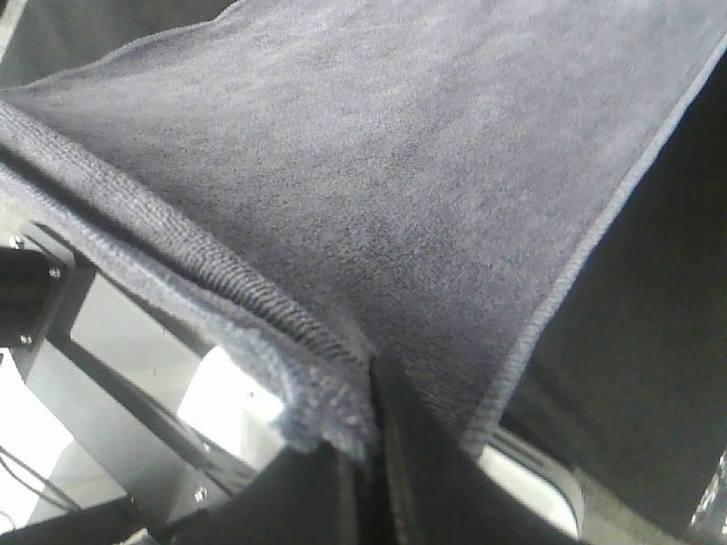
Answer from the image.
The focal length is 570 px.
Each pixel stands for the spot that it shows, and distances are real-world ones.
I want to know how far point (579, 509) is from point (582, 336).
about 11.3 cm
Calculate the distance from point (620, 337) to point (667, 522).
about 11.5 cm
For the log: distance between point (699, 268) and point (673, 338)?
about 4.8 cm
how far away is point (579, 509) from the camera in this shot
about 37.9 cm
